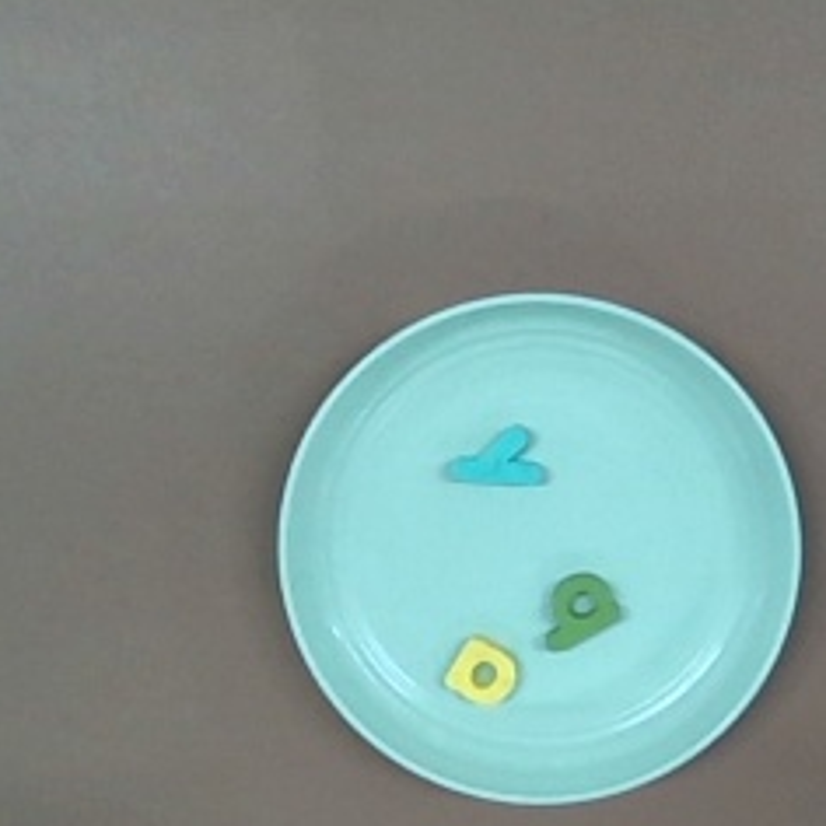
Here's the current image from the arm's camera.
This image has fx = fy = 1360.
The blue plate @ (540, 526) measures 19.7 cm across.
